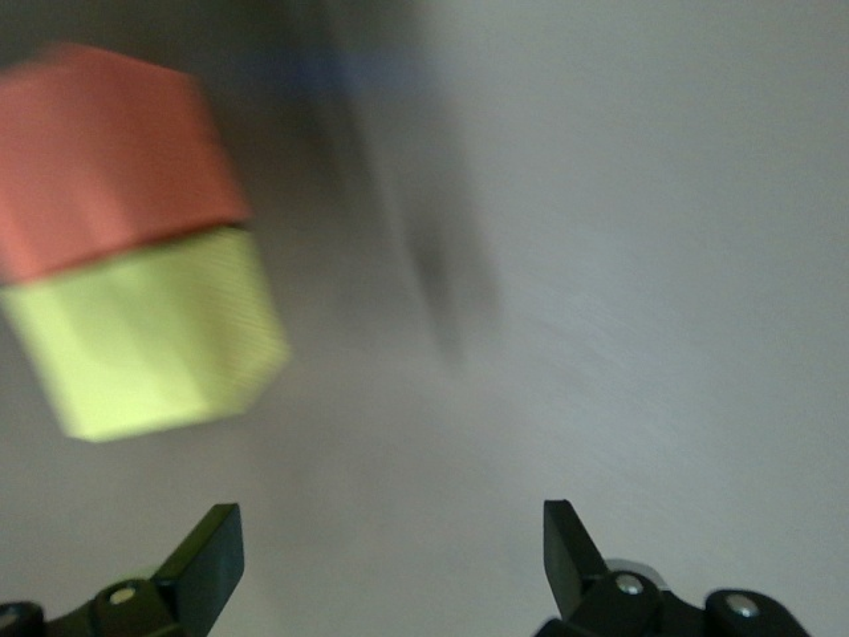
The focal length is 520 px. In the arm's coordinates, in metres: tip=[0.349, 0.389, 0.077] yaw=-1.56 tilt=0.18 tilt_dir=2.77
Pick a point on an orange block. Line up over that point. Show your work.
Orange block: at (113, 158)
Going straight down, the gripper lands at: (414, 397)
Gap right in the image ≈ -0.089 m
Gap up in the image ≈ 0.108 m
Image right, in the arm's axes = (cos(yaw), sin(yaw)) = (cos(-1.56), sin(-1.56)) = (0.011, -1.000)
Image up, in the arm's axes = (-sin(yaw), cos(yaw)) = (1.000, 0.011)
Move = gap right × image right + gap up × image up = -0.089 × (0.011, -1.000) + 0.108 × (1.000, 0.011) = (0.107, 0.090) m
New position = tip + move = (0.349, 0.389) + (0.107, 0.090) = (0.456, 0.479) m
Length of the move = √(0.107² + 0.090²) = 0.140 m
Lined up before the move (within 0.02 m)? 0.140 ≥ 0.02, so no
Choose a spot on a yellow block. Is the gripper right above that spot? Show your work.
Yellow block: at (153, 333)
Going straight down, the gripper lands at: (414, 397)
Gap right in the image ≈ -0.085 m
Gap up in the image ≈ 0.050 m
Image right, in the arm's axes = (cos(yaw), sin(yaw)) = (cos(-1.56), sin(-1.56)) = (0.011, -1.000)
Image up, in the arm's axes = (-sin(yaw), cos(yaw)) = (1.000, 0.011)
Move = gap right × image right + gap up × image up = -0.085 × (0.011, -1.000) + 0.050 × (1.000, 0.011) = (0.049, 0.086) m
New position = tip + move = (0.349, 0.389) + (0.049, 0.086) = (0.398, 0.475) m
Length of the move = √(0.049² + 0.086²) = 0.099 m
Lined up (within 0.02 m)? 0.099 ≥ 0.02, so no
